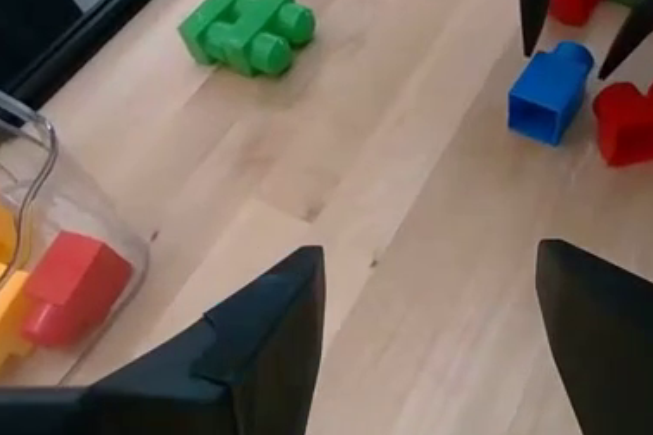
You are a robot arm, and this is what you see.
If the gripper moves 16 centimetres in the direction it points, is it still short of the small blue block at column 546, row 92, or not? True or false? True.
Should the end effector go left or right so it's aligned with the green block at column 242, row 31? Left.
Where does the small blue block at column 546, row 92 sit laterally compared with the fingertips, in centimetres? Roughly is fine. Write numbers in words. Nine centimetres to the right.
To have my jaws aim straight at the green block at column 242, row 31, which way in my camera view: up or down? Up.
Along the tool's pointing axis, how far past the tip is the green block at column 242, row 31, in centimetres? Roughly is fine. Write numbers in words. Thirty centimetres.
